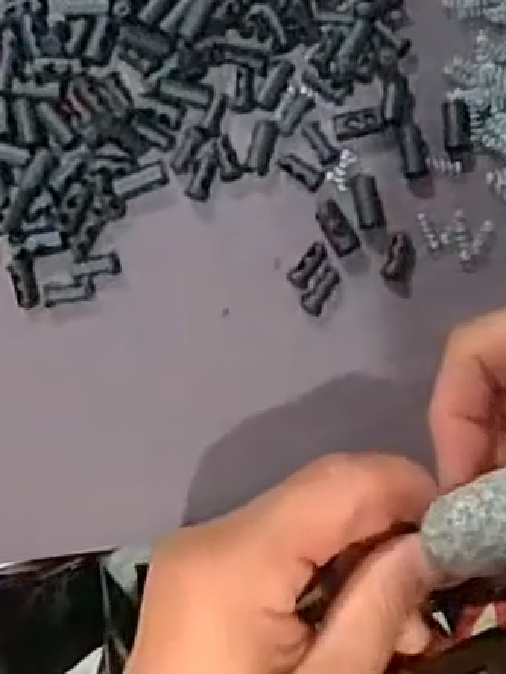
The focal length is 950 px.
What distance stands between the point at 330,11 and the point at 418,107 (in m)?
0.050

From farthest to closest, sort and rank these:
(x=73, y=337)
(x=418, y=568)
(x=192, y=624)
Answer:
(x=73, y=337) > (x=418, y=568) > (x=192, y=624)

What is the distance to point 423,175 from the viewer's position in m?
0.340

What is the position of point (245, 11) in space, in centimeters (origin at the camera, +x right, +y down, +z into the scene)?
(-0.3, -12.3, 35.1)

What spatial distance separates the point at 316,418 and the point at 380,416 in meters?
0.022

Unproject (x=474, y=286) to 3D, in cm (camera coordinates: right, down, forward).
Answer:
(7.9, -1.8, 33.2)

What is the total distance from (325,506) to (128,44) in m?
0.193

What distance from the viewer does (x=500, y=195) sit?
13.21 inches

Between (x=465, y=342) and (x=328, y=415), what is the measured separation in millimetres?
76

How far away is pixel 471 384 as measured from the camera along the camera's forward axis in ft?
0.875

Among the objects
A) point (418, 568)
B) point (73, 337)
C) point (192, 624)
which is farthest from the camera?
point (73, 337)

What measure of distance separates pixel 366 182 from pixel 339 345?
0.193 ft

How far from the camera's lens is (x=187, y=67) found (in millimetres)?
350

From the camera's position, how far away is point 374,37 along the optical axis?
1.135 feet

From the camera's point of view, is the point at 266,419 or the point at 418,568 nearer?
the point at 418,568

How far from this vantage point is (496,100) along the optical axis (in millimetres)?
338

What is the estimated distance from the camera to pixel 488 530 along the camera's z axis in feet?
0.838

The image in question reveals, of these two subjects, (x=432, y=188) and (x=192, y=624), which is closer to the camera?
(x=192, y=624)

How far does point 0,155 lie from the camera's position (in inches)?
13.74

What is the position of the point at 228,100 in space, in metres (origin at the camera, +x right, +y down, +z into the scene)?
(-0.009, -0.088, 0.349)

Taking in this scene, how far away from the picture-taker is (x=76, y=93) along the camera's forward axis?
35.4 centimetres

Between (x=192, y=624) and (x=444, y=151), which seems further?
(x=444, y=151)

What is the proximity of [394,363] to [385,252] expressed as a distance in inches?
1.55
